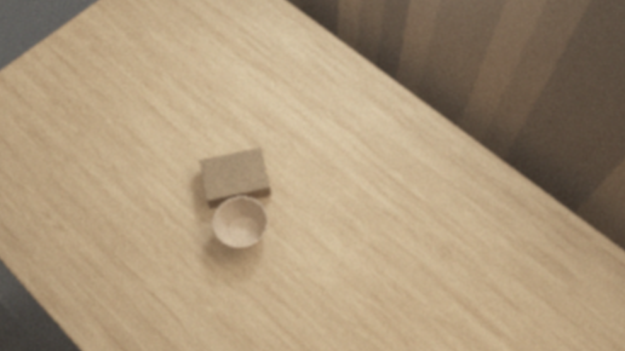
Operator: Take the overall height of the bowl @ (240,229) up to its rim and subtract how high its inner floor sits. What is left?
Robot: approximately 5 cm
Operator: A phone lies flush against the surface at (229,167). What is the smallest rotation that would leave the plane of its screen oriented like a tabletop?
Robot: approximately 0°
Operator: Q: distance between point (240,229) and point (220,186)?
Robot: approximately 9 cm
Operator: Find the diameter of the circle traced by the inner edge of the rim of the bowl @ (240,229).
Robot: approximately 10 cm
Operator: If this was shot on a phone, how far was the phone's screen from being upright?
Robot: approximately 63°
